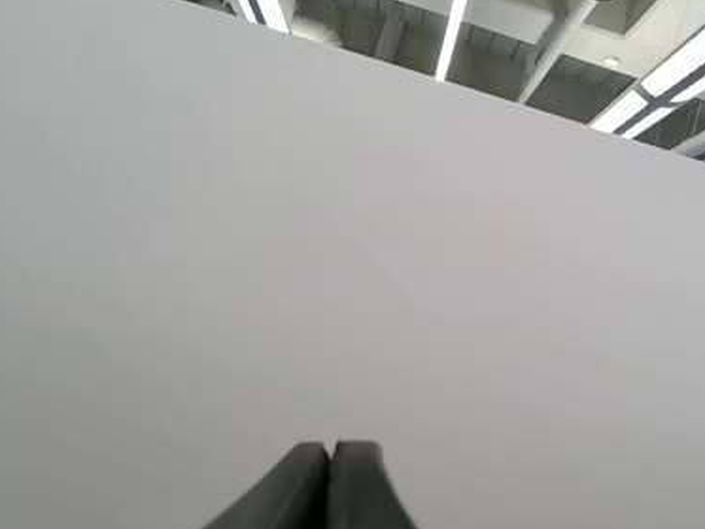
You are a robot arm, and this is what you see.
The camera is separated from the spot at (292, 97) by 500 mm.
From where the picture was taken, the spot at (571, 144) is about 487 mm away.
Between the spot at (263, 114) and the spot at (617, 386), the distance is 303 mm.
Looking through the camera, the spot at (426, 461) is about 494 mm away.
